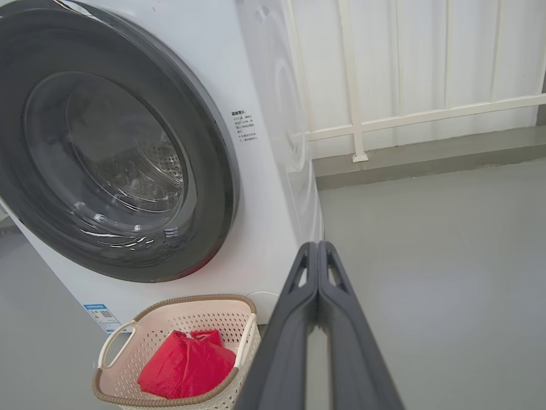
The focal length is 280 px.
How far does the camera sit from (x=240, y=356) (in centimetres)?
47.4

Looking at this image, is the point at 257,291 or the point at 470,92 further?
the point at 470,92

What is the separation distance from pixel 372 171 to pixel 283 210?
89.9cm

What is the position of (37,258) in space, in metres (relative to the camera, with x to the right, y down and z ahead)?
(-1.172, 0.269, 1.490)

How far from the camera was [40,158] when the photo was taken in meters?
0.588

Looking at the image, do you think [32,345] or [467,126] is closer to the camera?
[32,345]

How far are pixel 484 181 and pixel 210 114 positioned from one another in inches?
45.44

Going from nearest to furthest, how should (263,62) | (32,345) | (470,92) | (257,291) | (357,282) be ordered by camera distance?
(263,62) < (257,291) < (357,282) < (32,345) < (470,92)

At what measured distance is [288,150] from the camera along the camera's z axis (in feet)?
1.991

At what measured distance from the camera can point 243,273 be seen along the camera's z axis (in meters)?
0.612

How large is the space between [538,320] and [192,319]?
0.792 meters

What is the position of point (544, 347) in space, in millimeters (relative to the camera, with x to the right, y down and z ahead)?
(538, 282, 457)

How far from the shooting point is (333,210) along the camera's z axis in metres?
1.174

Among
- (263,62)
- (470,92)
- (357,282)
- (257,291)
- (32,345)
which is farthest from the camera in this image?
(470,92)

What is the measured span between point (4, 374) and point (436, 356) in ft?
3.830

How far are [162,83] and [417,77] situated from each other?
1.254 metres

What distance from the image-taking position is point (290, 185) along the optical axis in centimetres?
55.9

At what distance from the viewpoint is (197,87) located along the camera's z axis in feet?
1.403

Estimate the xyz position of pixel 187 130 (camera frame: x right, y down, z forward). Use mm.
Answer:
(-126, -110, 446)

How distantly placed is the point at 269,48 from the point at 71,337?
3.258ft

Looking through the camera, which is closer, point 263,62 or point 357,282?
point 263,62

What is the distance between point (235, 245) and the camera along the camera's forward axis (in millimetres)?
580

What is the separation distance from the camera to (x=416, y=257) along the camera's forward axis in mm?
791
